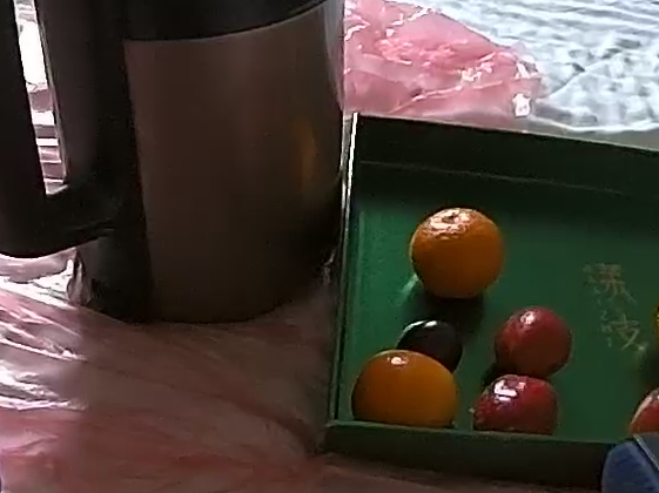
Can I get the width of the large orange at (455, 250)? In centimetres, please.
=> 4.4 cm
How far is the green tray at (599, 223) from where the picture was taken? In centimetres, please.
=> 39.9 cm
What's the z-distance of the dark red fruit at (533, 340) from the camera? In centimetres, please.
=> 29.6 cm
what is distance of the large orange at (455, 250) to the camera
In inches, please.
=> 12.9 in
